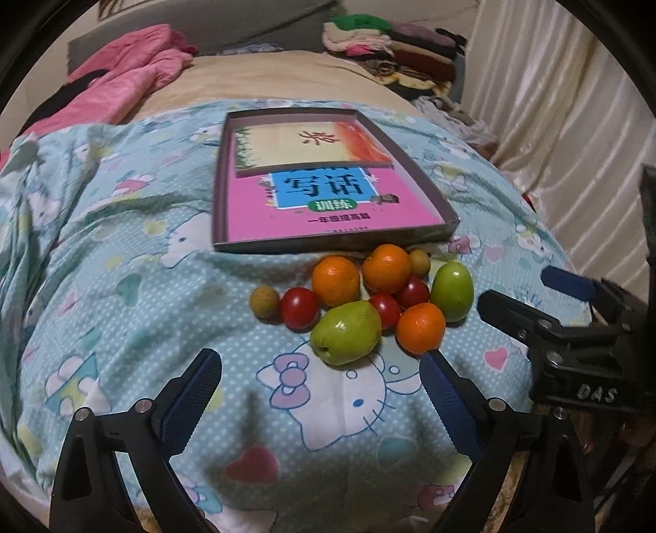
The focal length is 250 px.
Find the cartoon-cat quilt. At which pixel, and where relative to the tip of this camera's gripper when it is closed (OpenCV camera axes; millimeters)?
[123, 287], offset (-160, -29, 26)

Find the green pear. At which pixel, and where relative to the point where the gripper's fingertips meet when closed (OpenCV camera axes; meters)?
[347,332], offset (0.015, -0.002, 0.026)

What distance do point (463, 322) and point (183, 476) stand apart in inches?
9.94

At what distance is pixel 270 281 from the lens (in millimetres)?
190

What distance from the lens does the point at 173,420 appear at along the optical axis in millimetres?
60

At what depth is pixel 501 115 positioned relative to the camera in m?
1.046

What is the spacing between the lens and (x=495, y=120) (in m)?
1.100

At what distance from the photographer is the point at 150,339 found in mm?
134

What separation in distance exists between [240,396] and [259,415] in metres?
0.017

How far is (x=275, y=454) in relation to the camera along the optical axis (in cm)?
12.8

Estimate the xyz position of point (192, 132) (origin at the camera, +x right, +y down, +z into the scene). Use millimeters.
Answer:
(-213, -241, 319)

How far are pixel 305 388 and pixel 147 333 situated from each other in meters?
0.110

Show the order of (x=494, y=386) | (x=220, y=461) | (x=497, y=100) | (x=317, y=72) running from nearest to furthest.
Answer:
(x=220, y=461) < (x=494, y=386) < (x=317, y=72) < (x=497, y=100)

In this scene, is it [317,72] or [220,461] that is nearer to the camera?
[220,461]

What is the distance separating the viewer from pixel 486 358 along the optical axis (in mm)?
182

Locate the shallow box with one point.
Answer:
(219, 193)

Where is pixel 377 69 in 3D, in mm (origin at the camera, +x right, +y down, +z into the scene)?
(329, -1280, 1106)

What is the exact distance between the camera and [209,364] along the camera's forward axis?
92 millimetres

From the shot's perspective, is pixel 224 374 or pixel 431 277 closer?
pixel 224 374

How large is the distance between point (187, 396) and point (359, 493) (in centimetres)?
13.4
